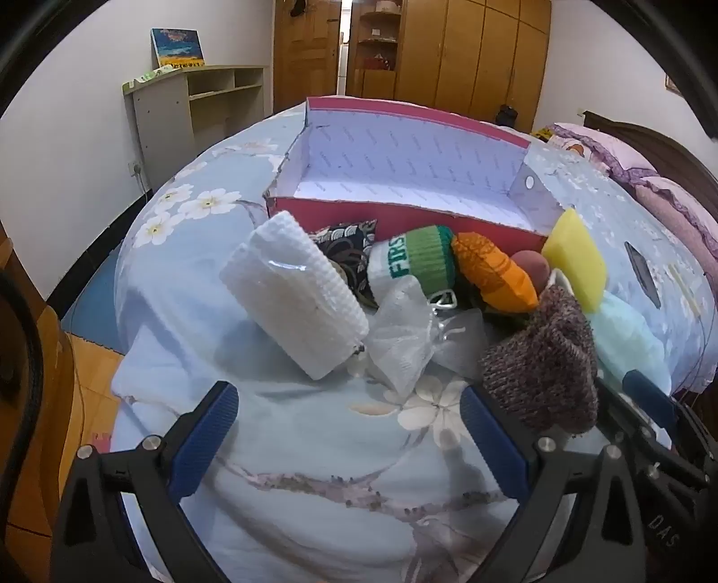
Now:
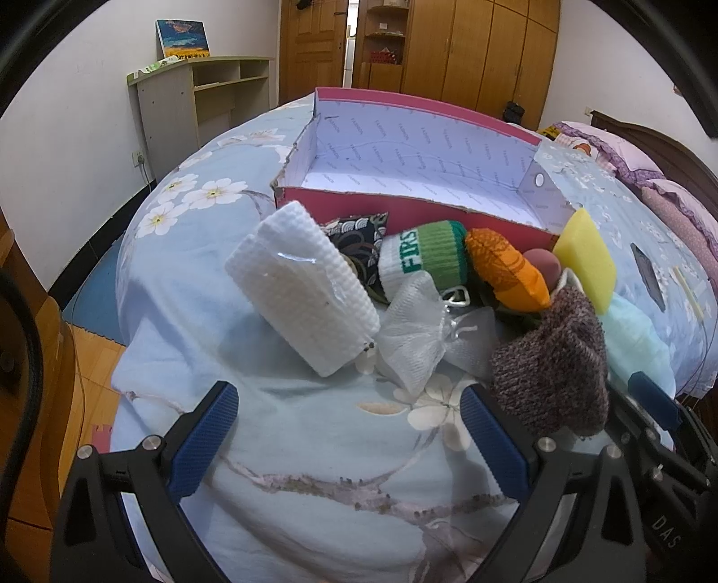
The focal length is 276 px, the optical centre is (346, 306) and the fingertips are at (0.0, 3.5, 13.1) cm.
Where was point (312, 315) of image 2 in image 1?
[303, 320]
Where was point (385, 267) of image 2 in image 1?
[374, 273]
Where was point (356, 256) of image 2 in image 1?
[346, 262]
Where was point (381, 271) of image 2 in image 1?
[370, 277]
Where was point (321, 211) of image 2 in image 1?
[311, 220]
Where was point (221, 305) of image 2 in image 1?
[217, 312]
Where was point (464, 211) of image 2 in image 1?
[451, 215]
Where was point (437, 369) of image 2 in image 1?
[426, 371]
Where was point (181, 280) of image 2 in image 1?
[178, 289]
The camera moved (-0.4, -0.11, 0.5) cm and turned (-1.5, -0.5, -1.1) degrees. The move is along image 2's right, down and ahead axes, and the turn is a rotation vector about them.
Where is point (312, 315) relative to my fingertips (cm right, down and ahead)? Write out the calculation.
Match in image 1: (303, 320)
Lens distortion: small
With the camera's turn undone = (303, 320) rotated by (1.5, 0.5, 1.1) degrees = (305, 312)
Parallax in x = 305 − 312 = -7 px, too small to triangulate
Estimated depth ≈ 12.8 cm
Right of the camera = (x − centre x) × depth ÷ focal length = (312 − 346) × 12.8 ÷ 276 = -1.6 cm
Down from the camera = (y − centre y) × depth ÷ focal length = (315 − 306) × 12.8 ÷ 276 = 0.4 cm
Offset = (right, down, depth) − fingertips = (-1.6, 0.4, 12.8) − (0.0, 3.5, 13.1) = (-1.6, -3.1, -0.3) cm
Between the fingers? no
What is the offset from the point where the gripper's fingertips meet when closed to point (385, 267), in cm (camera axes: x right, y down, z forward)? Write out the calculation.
Match in image 1: (374, 273)
Lens distortion: small
With the camera's turn undone = (374, 273) rotated by (1.5, 0.5, 1.1) degrees = (377, 266)
Parallax in x = 377 − 385 = -8 px, too small to triangulate
Estimated depth ≈ 15.6 cm
Right of the camera = (x − centre x) × depth ÷ focal length = (385 − 346) × 15.6 ÷ 276 = 2.2 cm
Down from the camera = (y − centre y) × depth ÷ focal length = (267 − 306) × 15.6 ÷ 276 = -2.2 cm
Offset = (right, down, depth) − fingertips = (2.2, -2.2, 15.6) − (0.0, 3.5, 13.1) = (2.2, -5.7, 2.5) cm
Between the fingers? no
